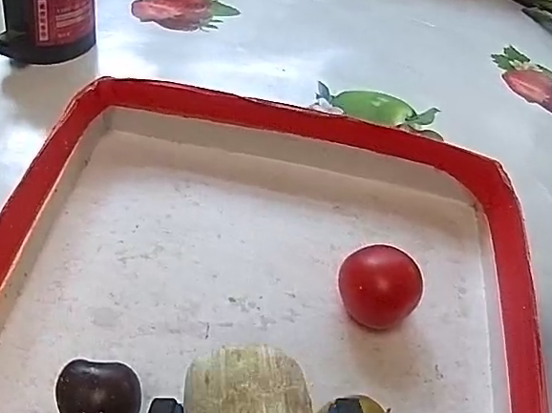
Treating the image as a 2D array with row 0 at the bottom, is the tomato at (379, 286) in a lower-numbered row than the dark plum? No
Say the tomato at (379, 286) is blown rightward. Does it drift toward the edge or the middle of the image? The edge
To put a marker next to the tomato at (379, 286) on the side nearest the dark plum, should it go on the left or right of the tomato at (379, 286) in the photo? Left
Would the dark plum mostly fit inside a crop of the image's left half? Yes
